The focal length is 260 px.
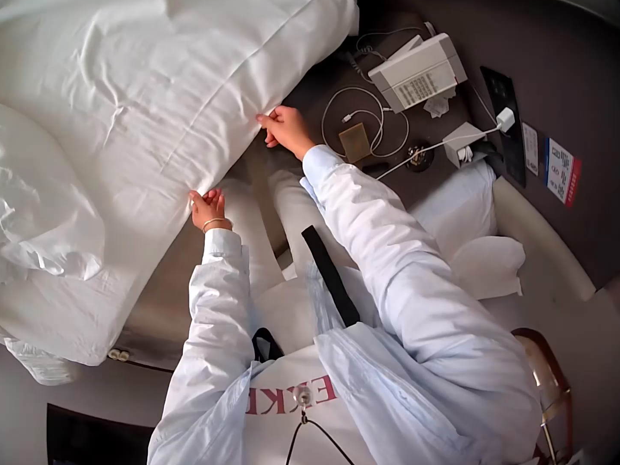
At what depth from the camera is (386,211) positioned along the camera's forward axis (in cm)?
32.6

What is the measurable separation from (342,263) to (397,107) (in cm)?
36.5

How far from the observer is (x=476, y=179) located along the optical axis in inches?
30.28

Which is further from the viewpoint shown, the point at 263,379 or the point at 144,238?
the point at 144,238

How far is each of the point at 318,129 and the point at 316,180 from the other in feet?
0.743

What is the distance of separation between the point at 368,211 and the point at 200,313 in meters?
0.282

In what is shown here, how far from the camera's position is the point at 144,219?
50.1 cm

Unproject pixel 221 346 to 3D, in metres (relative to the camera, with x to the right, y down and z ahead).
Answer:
(-0.119, 0.159, 0.326)

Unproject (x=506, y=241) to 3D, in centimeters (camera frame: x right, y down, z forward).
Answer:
(94.7, 4.9, 100.4)

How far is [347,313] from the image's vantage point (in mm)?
448

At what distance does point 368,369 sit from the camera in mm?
208

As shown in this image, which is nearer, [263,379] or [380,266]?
[263,379]

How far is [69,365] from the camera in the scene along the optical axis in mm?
1133

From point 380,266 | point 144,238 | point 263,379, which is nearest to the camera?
point 263,379

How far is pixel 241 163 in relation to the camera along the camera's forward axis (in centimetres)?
84.5

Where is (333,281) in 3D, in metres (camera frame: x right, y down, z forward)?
(0.044, 0.092, 0.492)

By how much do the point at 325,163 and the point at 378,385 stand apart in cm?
30.4

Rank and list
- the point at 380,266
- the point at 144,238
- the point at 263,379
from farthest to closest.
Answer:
1. the point at 144,238
2. the point at 380,266
3. the point at 263,379

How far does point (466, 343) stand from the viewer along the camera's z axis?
178 mm

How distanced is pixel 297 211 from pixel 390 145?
294mm

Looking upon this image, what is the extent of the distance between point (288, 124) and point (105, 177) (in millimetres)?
382

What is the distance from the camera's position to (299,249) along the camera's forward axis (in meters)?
0.586
